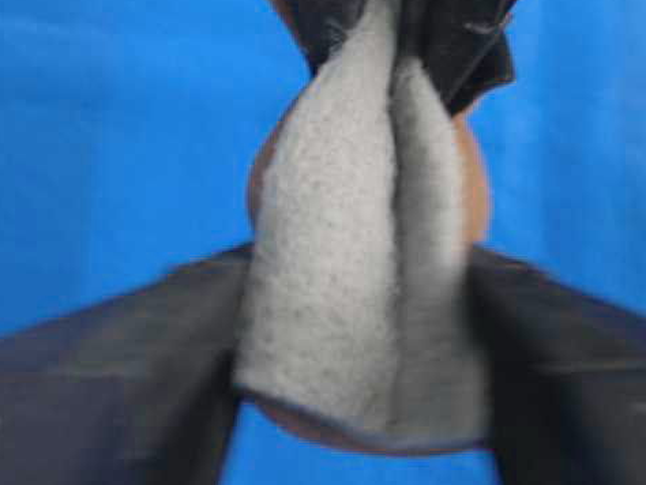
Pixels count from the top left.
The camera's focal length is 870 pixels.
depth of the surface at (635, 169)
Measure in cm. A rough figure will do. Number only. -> 28
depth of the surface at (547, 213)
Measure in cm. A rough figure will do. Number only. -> 28
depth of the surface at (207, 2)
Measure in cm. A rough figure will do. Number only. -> 28
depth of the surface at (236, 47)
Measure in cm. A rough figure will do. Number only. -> 28
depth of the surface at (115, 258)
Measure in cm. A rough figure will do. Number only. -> 27
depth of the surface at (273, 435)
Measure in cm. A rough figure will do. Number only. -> 26
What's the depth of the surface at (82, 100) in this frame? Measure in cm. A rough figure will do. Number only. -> 27
